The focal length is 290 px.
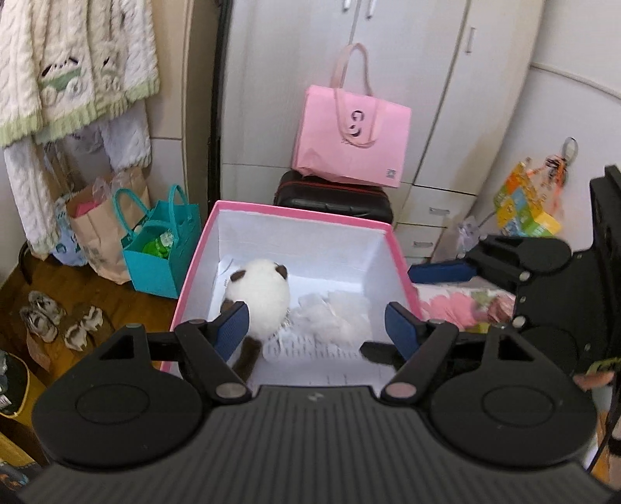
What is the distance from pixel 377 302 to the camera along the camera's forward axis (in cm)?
32.7

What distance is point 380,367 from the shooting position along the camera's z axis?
0.294 metres

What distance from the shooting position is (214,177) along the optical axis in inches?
41.64

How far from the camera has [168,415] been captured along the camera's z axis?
1.90 inches

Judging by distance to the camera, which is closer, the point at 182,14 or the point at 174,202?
the point at 182,14

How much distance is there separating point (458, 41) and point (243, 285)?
943mm

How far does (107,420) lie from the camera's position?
1.63 inches

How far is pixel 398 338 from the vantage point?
0.395 ft

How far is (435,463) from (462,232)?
3.986 feet

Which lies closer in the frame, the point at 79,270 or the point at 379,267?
the point at 379,267

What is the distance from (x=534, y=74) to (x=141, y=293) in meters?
1.770

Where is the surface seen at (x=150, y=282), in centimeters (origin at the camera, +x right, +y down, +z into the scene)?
(-50.9, 13.2, 79.4)

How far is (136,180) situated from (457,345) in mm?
1037

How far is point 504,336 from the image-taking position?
7.8cm

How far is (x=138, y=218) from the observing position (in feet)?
2.766

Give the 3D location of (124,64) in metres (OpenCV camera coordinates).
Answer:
(-0.541, -0.503, 0.578)

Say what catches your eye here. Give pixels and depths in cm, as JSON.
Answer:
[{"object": "black case", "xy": [334, 198], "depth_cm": 81.0}, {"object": "white plush toy", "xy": [261, 301], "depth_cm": 26.6}, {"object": "pink paper bag", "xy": [349, 140], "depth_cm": 77.0}, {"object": "teal bag", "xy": [159, 248], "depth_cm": 81.4}, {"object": "brown paper bag", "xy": [97, 229], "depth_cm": 71.5}, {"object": "pink box", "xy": [303, 214], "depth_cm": 31.7}]

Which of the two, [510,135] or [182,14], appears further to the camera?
[510,135]
